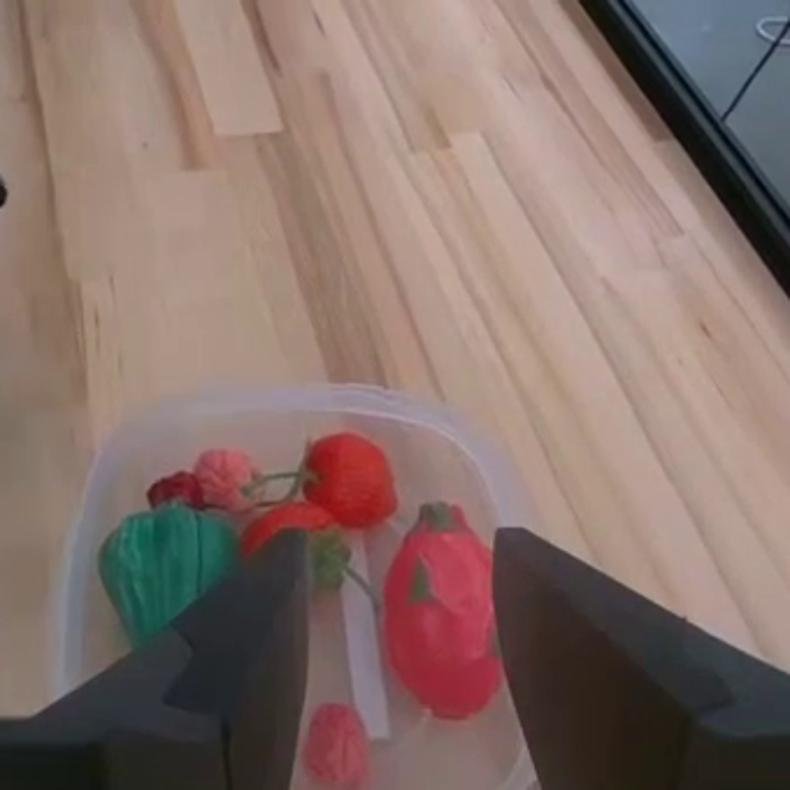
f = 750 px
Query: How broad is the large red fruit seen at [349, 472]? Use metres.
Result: 0.036
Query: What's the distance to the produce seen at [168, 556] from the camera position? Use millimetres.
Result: 265
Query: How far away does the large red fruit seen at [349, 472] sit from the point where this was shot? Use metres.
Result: 0.298
